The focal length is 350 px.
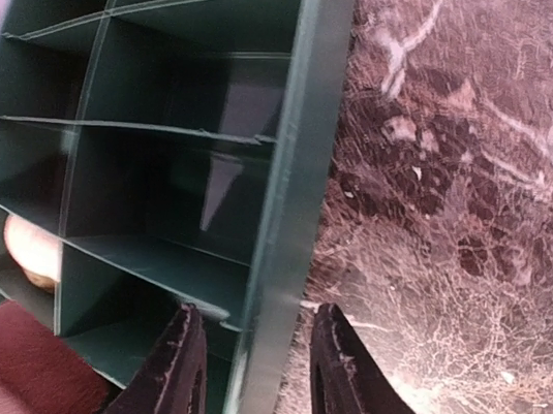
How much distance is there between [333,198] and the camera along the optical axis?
0.175 metres

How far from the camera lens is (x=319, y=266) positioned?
6.96 inches

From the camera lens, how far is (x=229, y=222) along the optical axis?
7.56 inches

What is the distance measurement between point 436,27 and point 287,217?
0.133 metres

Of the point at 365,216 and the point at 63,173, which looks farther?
the point at 63,173

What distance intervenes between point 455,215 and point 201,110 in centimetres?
14.9

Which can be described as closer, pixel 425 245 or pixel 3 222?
pixel 425 245

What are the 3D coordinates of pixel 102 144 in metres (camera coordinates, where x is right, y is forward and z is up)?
(-0.089, 0.165, 0.032)

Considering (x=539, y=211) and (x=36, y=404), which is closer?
(x=36, y=404)

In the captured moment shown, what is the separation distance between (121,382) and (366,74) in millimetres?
192

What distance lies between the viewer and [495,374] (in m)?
0.141

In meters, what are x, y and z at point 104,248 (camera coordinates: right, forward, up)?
(-0.083, 0.157, -0.020)

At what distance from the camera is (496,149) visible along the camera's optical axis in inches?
5.71

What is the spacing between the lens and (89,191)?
0.164 m

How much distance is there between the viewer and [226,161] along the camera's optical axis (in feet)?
0.633

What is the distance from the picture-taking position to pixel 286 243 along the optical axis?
0.375 feet

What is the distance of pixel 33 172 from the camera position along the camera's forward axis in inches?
9.00

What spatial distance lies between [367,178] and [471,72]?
0.076 metres

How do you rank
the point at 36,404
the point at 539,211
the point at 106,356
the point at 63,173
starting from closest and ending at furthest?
the point at 36,404
the point at 539,211
the point at 106,356
the point at 63,173

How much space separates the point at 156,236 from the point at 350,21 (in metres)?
0.166

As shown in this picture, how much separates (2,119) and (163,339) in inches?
9.25

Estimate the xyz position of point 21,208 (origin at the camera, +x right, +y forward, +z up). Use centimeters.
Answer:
(-16.5, 18.9, -0.1)

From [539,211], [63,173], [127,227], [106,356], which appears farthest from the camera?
[63,173]
